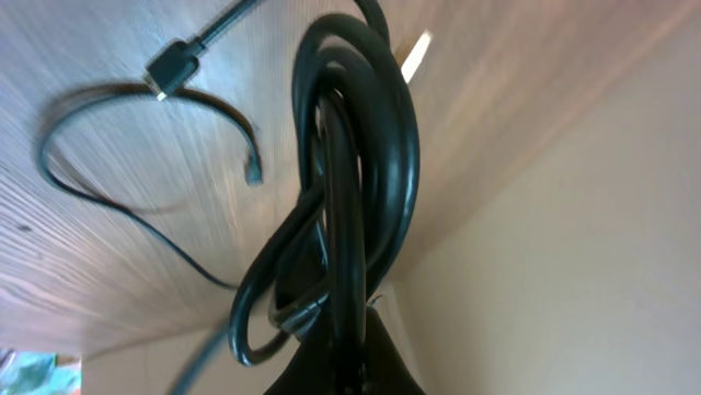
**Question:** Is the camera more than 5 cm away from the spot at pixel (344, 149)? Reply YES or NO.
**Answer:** YES

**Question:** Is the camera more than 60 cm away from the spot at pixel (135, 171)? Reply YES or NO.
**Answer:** NO

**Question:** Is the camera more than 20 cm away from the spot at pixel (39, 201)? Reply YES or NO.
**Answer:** YES

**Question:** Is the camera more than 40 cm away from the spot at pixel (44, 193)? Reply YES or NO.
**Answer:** NO

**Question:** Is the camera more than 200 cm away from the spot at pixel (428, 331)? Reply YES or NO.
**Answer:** NO

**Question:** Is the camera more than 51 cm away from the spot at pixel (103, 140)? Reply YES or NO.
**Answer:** NO

